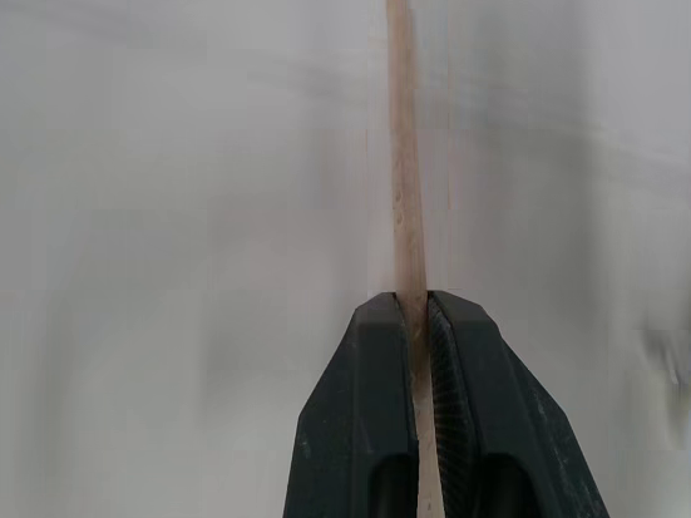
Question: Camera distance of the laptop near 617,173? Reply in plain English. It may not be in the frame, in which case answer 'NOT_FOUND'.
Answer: NOT_FOUND

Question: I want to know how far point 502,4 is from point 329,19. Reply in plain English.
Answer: A string stretched from point 502,4 to point 329,19 would measure 4.9 centimetres.

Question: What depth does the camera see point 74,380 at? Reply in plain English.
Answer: The distance from the camera to point 74,380 comes out to 10.7 centimetres.

